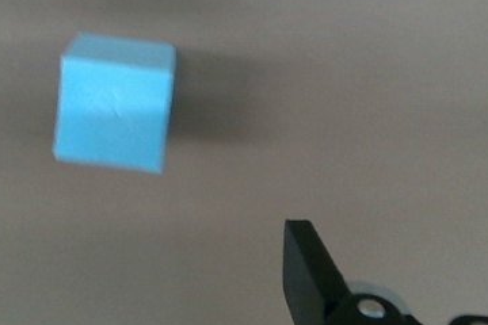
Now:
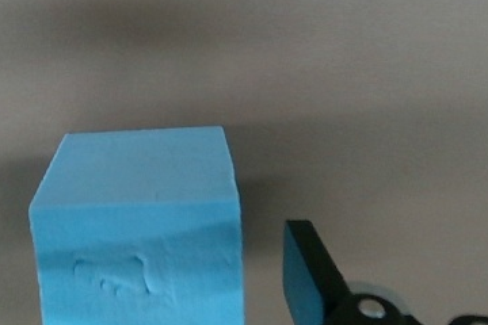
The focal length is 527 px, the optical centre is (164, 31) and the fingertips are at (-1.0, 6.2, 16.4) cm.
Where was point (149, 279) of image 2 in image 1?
[118, 108]
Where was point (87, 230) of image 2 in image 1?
[93, 71]
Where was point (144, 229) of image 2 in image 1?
[118, 80]
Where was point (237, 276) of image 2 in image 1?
[164, 115]
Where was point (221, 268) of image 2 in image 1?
[156, 109]
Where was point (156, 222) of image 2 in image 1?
[125, 78]
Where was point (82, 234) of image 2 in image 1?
[90, 73]
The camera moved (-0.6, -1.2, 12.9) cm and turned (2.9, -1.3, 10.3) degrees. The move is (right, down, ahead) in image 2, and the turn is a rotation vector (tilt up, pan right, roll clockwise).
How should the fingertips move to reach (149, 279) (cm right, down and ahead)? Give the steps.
Same point in image 1: (118, 108)
Lens distortion: small
With the camera's turn undone = (118, 108) rotated by (-2.9, 1.3, -10.3) degrees = (147, 141)
Parallax in y = 141 - 279 = -138 px
Pixels from centre = 141 - 31 = 110 px
Depth = (focal length × move down - pixels from centre × move ahead) / parallax = (527 × (-1.2) - 110 × 12.9) / (-138) = (-632.4 - 1419) / (-138) = -2051.4 / (-138) = 14.9 cm
Right of the camera = (x - centre x) × depth / focal length = (149 - 164) × 14.9 / 527 = -0.4 cm
Down from the camera = (y - centre y) × depth / focal length = (279 - 31) × 14.9 / 527 = 7.0 cm
Offset = (right, down, depth) - fingertips = (-0.4, 7.0, 14.9) - (-1.0, 6.2, 16.4) = (0.6, 0.8, -1.5) cm
Is that point where the fingertips would close? yes
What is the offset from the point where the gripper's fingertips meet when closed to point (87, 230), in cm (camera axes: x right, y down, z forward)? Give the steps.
Same point in image 1: (93, 71)
Lens distortion: small
With the camera's turn undone = (93, 71) rotated by (-2.9, 1.3, -10.3) degrees = (115, 109)
Parallax in y = 109 - 230 = -121 px
Pixels from centre = 109 - 31 = 78 px
Depth = (focal length × move down - pixels from centre × move ahead) / parallax = (527 × (-1.2) - 78 × 12.9) / (-121) = (-632.4 - 1006.2) / (-121) = -1638.6 / (-121) = 13.5 cm
Right of the camera = (x - centre x) × depth / focal length = (87 - 164) × 13.5 / 527 = -2.0 cm
Down from the camera = (y - centre y) × depth / focal length = (230 - 31) × 13.5 / 527 = 5.1 cm
Offset = (right, down, depth) - fingertips = (-2.0, 5.1, 13.5) - (-1.0, 6.2, 16.4) = (-1.0, -1.1, -2.9) cm
Is that point where the fingertips would close? maybe
